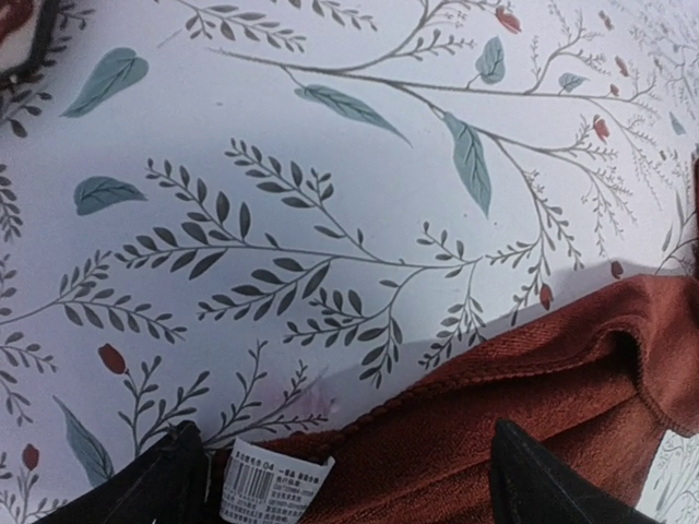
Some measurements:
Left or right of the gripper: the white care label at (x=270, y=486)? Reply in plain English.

Relative to the gripper, the white care label at (x=270, y=486) is on the left.

